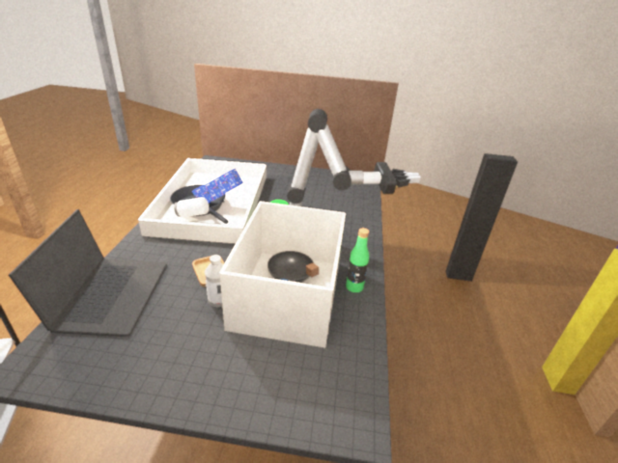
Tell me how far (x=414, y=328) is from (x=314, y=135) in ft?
4.351

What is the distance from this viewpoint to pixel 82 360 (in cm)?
101.9

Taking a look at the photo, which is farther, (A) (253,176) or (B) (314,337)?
(A) (253,176)

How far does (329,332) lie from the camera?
115.3cm

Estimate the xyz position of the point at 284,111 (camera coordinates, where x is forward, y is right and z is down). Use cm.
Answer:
(200.9, -12.9, -62.8)

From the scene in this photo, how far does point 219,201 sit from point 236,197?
8.5 centimetres

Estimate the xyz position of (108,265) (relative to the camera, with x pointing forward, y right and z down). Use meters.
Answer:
(1.326, -0.691, 0.118)

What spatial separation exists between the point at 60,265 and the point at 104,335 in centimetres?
25.6

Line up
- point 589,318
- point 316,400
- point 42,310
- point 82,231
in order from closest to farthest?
point 316,400
point 42,310
point 82,231
point 589,318

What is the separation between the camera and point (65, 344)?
1057 millimetres

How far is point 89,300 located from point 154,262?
0.238 m

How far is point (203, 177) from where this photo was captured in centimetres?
195.6

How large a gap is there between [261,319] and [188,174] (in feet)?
3.783

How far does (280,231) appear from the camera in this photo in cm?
139.1

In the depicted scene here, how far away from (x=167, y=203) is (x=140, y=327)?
739 mm

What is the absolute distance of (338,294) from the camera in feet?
4.244

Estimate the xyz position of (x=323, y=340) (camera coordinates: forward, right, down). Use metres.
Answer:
(1.089, 0.042, 0.310)

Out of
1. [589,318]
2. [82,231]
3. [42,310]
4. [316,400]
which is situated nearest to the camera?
[316,400]

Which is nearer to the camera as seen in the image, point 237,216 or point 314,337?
point 314,337

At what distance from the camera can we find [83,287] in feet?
4.033

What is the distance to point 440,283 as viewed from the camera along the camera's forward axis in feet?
8.141

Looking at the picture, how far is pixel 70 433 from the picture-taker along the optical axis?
1547 mm
